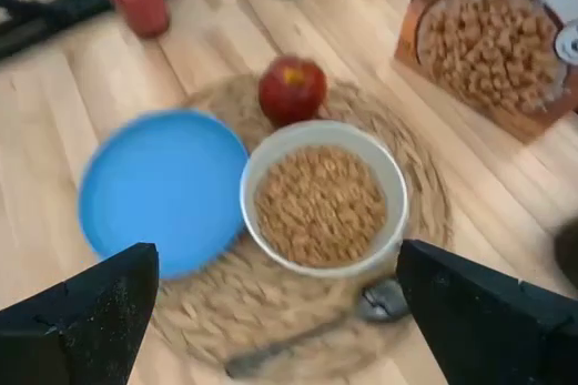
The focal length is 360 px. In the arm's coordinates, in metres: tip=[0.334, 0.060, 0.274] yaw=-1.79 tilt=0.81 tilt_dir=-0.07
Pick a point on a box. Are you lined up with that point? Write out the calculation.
Box: at (502, 42)
Going straight down, the gripper lands at: (305, 324)
Gap right in the picture ≈ 0.212 m
Gap up in the picture ≈ 0.253 m
Picture right, in the arm's axes = (cos(yaw), sin(yaw)) = (cos(-1.79), sin(-1.79)) = (-0.217, -0.976)
Picture up, in the arm's axes = (-sin(yaw), cos(yaw)) = (0.976, -0.217)
Move = gap right · picture right + gap up · picture up = 0.212 · (-0.217, -0.976) + 0.253 · (0.976, -0.217) = (0.201, -0.262) m
New position = tip + move = (0.334, 0.060) + (0.201, -0.262) = (0.535, -0.202) m
Distance to move = √(0.201² + (-0.262)²) = 0.330 m
Lined up (within 0.02 m)? 0.330 ≥ 0.02, so no
